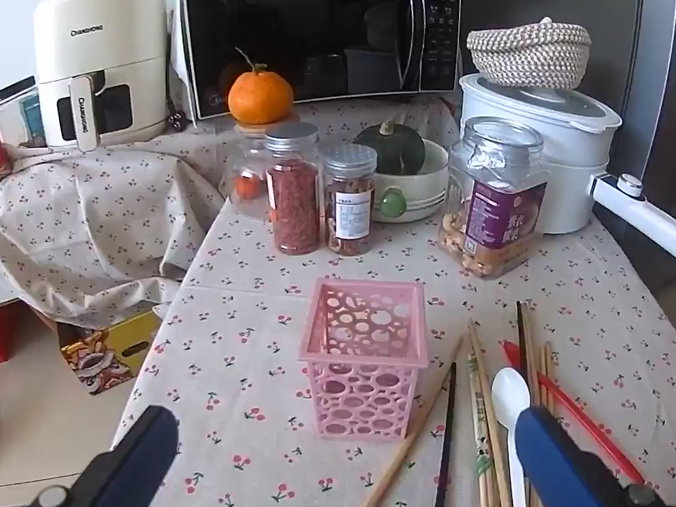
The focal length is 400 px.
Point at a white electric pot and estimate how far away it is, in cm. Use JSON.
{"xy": [578, 126], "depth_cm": 36.8}
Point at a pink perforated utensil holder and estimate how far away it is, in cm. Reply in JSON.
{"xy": [353, 386], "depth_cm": 25.1}
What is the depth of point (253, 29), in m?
0.471
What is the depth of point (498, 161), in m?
0.362
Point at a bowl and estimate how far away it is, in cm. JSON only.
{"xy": [400, 197], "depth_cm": 43.8}
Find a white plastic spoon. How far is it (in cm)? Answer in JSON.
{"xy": [509, 386], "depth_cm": 30.9}
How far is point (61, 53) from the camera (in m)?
0.410
